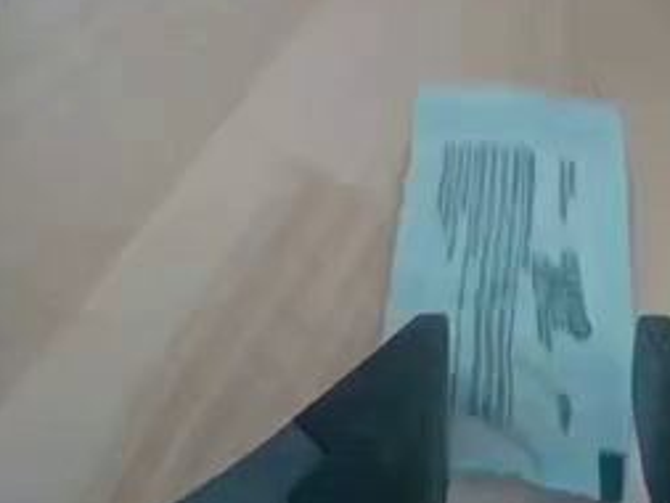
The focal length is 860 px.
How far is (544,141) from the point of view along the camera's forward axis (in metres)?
0.14

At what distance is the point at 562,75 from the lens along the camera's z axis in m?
0.14

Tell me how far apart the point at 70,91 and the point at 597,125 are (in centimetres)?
8.3

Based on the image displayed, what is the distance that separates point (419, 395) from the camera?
0.08 metres

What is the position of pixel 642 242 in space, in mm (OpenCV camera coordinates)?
(48, -1, 130)

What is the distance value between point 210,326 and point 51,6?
0.06 m

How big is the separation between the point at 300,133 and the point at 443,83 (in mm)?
25

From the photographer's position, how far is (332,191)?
0.433ft

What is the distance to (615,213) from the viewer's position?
13.2cm

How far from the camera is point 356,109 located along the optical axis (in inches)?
5.44

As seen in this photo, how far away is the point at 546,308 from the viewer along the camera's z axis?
126 millimetres

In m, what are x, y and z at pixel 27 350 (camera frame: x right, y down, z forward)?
(-0.040, 0.013, 0.122)

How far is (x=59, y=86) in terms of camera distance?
13.9 cm

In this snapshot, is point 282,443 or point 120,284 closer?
point 282,443

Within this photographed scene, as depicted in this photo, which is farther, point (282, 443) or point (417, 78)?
point (417, 78)

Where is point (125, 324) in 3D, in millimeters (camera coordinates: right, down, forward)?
(-28, 10, 123)

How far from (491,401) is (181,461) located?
4.2cm

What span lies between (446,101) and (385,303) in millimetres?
36

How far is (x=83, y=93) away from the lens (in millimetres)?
138
